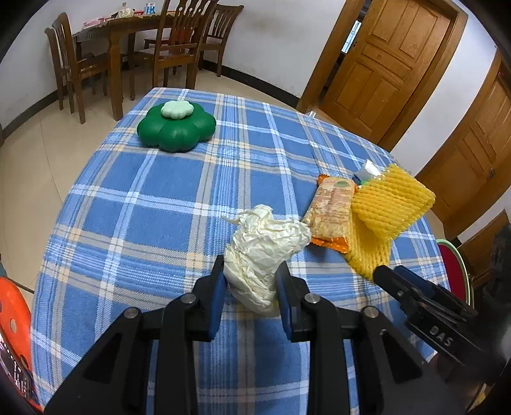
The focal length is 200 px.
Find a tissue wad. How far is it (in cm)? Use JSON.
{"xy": [265, 241], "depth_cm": 10.2}
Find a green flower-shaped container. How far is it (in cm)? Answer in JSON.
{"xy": [171, 134], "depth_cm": 18.2}
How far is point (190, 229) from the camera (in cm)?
15.4
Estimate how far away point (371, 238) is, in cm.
18.2
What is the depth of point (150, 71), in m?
1.603
